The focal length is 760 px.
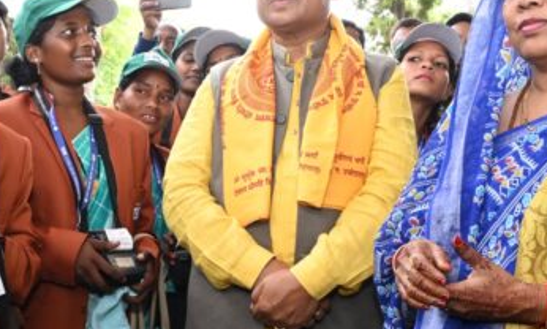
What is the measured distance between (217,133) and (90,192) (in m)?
0.63

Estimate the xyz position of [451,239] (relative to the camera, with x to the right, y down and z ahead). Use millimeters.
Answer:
(473, 204, 2094)

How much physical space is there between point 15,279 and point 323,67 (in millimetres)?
1376

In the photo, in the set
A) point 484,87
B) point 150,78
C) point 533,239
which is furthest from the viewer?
point 150,78

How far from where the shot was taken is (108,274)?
286 cm

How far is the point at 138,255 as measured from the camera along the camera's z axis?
3032 mm

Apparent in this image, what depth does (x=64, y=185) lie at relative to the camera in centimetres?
304

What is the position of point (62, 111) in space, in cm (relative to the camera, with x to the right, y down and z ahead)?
(-94, -24, 331)

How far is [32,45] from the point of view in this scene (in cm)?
337

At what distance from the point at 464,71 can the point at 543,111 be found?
30 centimetres

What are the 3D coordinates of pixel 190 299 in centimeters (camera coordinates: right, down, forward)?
(-32, 52, 287)

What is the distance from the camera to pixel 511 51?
8.00 ft

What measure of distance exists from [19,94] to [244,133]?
1.10 m

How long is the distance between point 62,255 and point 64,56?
3.15ft

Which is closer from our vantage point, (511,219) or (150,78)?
(511,219)

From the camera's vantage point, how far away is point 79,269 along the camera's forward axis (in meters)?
2.82

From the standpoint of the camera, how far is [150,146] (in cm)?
355

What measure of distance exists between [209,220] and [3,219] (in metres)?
0.75

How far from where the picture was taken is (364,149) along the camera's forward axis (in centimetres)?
283

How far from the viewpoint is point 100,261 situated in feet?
9.38

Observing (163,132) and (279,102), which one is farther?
(163,132)

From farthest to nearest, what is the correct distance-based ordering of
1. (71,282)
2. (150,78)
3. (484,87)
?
1. (150,78)
2. (71,282)
3. (484,87)

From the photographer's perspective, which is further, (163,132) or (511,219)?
(163,132)
